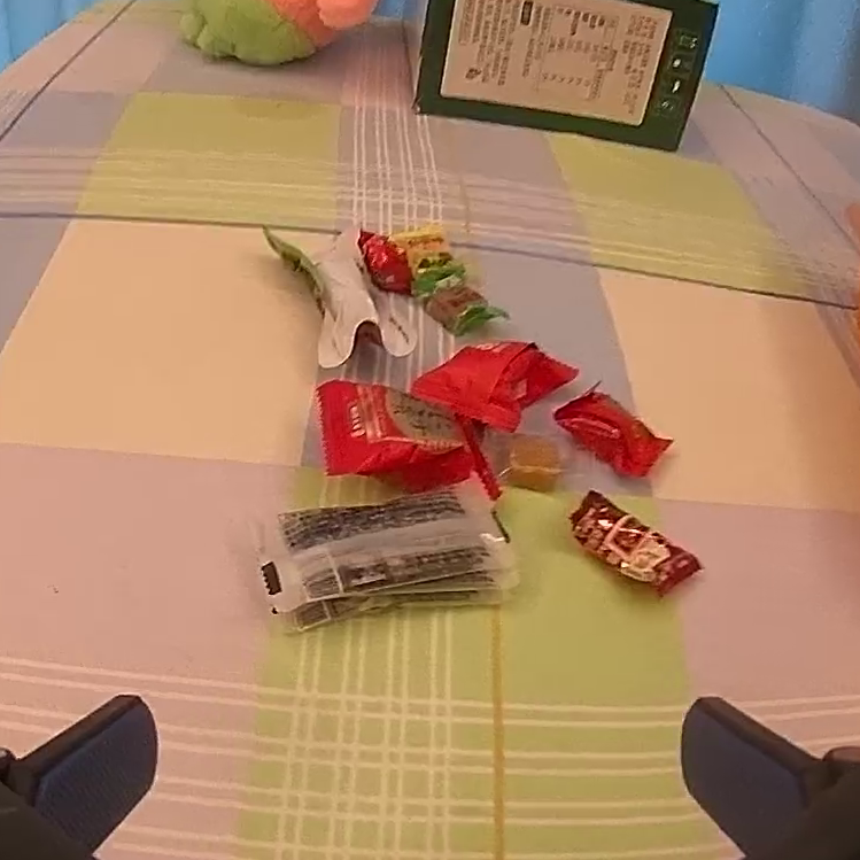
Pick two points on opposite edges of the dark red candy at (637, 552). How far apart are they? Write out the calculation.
Physical size: about 5.1 cm
Opposite edges: (573, 510), (683, 583)
Size in pixels = sqrt((683 - 573)^2 + (583 - 510)^2) = 132 px
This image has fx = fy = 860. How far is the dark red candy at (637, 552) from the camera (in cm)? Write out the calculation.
Distance = focal length * physical size / size in pixels = 860 * 5.1 / 132 = 33.2 cm
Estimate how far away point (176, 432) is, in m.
0.34
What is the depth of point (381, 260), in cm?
41.3
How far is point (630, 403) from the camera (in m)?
0.39
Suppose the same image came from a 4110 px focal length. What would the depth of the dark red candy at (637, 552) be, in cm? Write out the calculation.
Distance = focal length * physical size / size in pixels = 4110 * 5.1 / 132 = 158.8 cm
